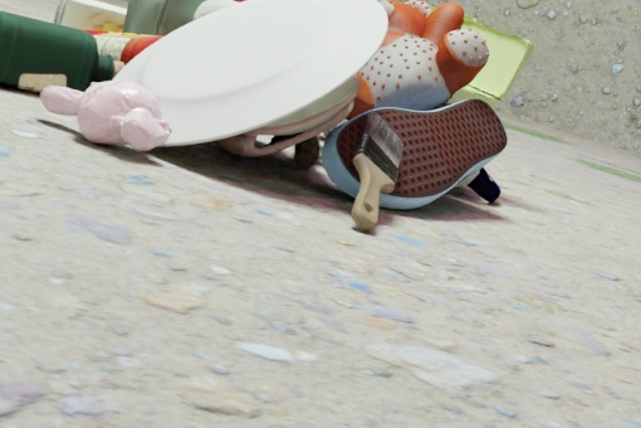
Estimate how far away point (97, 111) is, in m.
0.82
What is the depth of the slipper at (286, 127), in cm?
96.3
